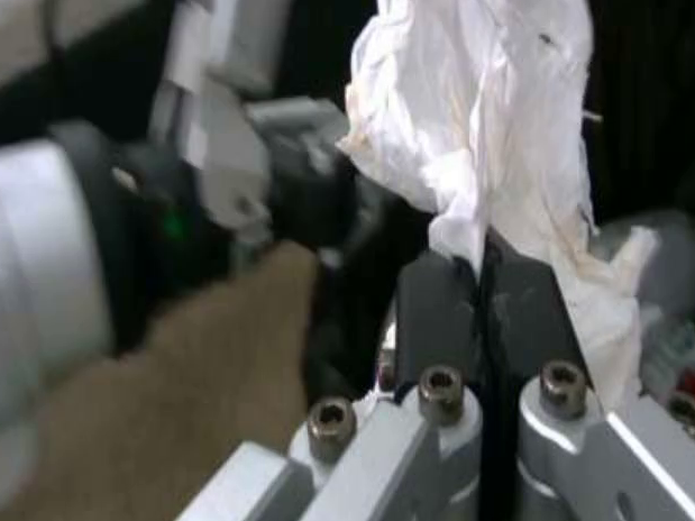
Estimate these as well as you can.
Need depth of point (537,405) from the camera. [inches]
3.4
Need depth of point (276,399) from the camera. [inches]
27.9
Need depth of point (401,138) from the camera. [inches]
5.2
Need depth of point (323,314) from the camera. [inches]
10.3
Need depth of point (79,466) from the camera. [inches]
32.5
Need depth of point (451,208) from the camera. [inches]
4.9
